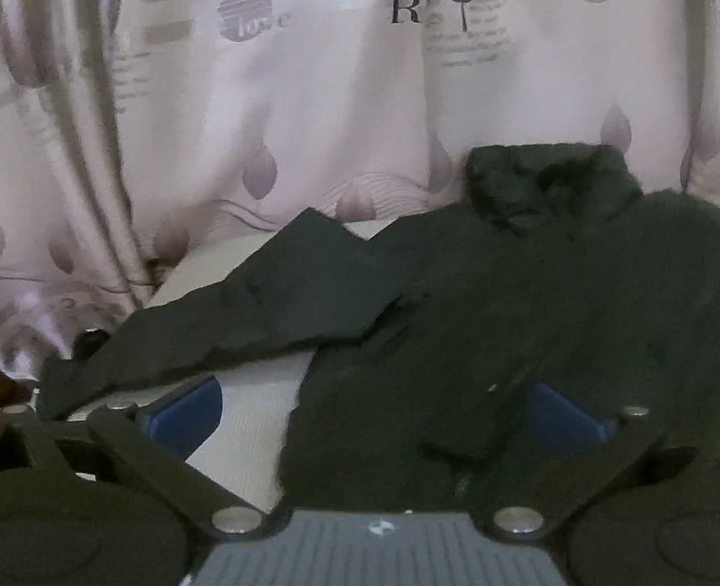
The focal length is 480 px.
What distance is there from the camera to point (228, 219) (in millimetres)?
679

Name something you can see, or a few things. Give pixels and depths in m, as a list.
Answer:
- dark jacket [547,300]: 0.403 m
- patterned curtain [320,29]: 0.557 m

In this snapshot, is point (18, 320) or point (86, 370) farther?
point (18, 320)

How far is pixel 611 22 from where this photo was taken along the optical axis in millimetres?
517

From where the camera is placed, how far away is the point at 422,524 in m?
0.062

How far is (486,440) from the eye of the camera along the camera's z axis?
0.289 meters

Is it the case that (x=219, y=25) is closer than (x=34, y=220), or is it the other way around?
(x=219, y=25)

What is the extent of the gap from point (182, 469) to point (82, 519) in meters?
0.022

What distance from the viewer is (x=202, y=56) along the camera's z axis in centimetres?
54.3

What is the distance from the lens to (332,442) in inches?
12.32

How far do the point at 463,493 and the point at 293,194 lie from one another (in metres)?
0.515

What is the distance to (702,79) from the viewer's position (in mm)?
548

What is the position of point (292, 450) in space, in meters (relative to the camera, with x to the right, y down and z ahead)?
(-0.046, 0.107, 0.313)

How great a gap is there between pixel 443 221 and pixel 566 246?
14.6 cm

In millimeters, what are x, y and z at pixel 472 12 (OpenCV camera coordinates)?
(130, -329, 484)

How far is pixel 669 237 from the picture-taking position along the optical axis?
446mm

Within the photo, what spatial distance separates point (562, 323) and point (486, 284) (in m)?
0.090

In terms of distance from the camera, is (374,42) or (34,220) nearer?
(374,42)
